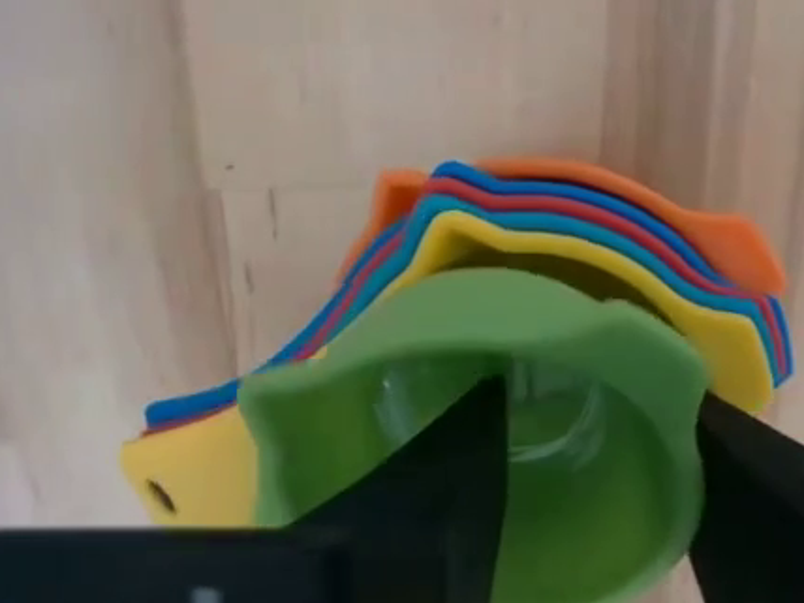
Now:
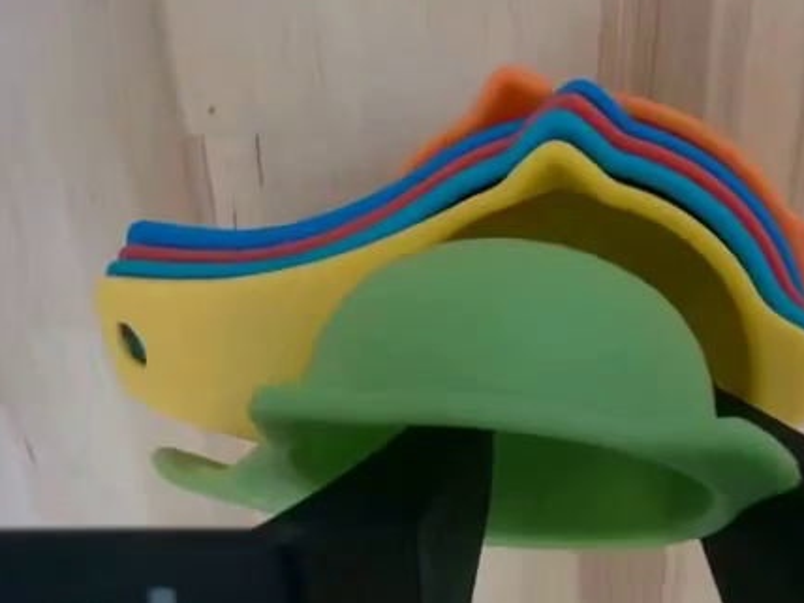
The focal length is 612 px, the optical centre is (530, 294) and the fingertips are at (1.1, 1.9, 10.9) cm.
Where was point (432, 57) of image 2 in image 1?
[442, 116]
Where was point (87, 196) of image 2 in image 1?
[104, 249]
